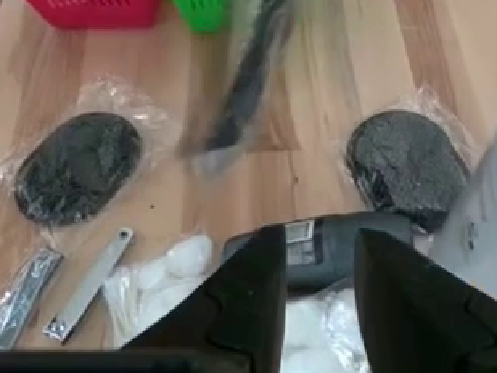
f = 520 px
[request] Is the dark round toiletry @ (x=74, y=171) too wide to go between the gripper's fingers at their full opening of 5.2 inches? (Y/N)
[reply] N
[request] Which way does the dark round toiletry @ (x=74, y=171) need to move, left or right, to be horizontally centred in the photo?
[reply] Right
